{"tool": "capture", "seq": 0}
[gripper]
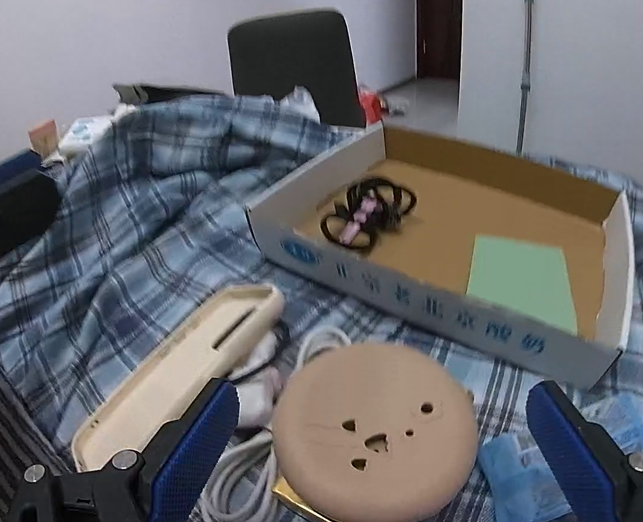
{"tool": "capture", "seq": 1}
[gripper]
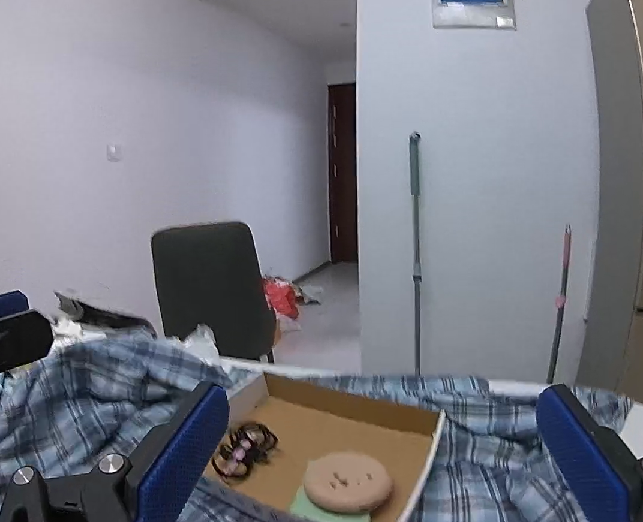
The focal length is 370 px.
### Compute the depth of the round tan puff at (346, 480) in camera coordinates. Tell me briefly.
Somewhere near 29.2 cm.

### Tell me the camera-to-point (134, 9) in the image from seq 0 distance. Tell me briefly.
It's 121.8 cm away.

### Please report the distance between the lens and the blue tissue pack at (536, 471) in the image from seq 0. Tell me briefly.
The blue tissue pack at (536, 471) in the image from seq 0 sits about 10.7 cm away.

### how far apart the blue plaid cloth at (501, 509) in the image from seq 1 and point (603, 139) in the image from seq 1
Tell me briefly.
Straight line: 128.7 cm.

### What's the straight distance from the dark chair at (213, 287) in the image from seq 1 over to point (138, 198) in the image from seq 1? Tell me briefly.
I'd say 109.4 cm.

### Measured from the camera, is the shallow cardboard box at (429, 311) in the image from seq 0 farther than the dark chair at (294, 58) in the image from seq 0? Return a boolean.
false

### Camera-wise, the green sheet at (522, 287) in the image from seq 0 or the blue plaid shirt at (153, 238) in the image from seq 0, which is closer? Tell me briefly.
Should be the green sheet.

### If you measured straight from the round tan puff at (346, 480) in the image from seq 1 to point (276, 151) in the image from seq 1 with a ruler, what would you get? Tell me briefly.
I'd say 320.9 cm.

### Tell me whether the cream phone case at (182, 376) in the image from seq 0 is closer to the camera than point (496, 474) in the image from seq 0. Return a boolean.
false

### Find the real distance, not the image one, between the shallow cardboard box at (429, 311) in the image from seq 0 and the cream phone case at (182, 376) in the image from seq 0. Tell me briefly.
Close to 14.5 cm.

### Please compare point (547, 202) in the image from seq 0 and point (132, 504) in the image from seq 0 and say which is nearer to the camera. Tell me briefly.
Point (132, 504) in the image from seq 0 is closer.

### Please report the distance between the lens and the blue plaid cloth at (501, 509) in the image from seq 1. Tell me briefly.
Roughly 24.6 cm from the viewpoint.

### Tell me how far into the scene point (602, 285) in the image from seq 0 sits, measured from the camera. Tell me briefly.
Close to 20.5 cm.

